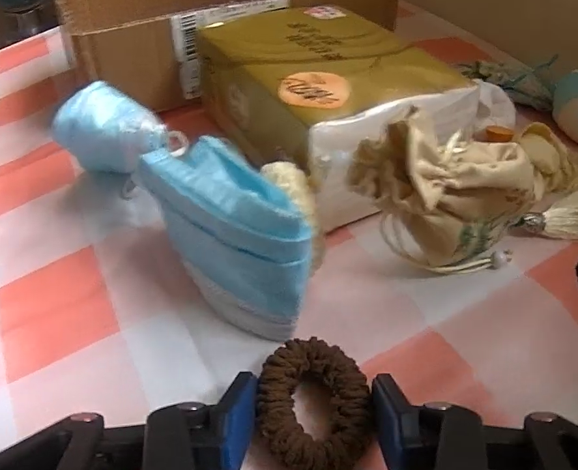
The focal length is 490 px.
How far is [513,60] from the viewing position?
1.206 ft

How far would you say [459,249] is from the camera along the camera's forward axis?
18.7 cm

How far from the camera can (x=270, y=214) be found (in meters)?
0.154

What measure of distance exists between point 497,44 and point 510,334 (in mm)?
321

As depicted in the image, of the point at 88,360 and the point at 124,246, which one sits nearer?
the point at 88,360

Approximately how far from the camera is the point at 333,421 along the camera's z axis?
142mm

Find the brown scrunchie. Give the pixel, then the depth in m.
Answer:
[311, 409], 0.154 m

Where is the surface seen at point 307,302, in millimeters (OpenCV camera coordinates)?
(7, 27, 194)

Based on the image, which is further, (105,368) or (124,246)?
(124,246)

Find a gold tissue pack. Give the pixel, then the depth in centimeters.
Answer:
(322, 79), 20.3 centimeters

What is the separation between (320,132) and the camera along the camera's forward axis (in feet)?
0.593

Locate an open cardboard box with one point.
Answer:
(138, 19)

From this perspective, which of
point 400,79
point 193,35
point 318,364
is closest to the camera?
point 318,364

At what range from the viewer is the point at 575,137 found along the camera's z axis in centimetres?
26.9

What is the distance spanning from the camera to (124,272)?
0.680ft

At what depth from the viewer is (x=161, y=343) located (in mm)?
181

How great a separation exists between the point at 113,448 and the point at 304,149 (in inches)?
5.20

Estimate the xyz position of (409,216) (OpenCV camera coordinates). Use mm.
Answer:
(43, -7, 169)

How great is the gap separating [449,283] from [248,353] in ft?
0.293

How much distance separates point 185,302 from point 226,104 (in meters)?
0.113
